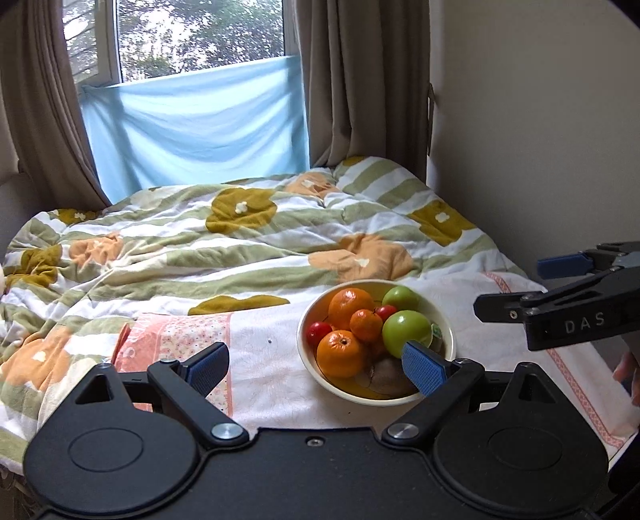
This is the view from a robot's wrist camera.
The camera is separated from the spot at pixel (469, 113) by 99.3 centimeters.
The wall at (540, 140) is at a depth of 69.1 centimeters.
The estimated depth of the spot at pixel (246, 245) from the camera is 86.6 centimeters.
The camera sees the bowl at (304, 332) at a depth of 36.7 centimeters.
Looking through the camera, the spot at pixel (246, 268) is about 79.6 centimeters away.
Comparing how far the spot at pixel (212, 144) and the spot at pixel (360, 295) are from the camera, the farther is the spot at pixel (212, 144).
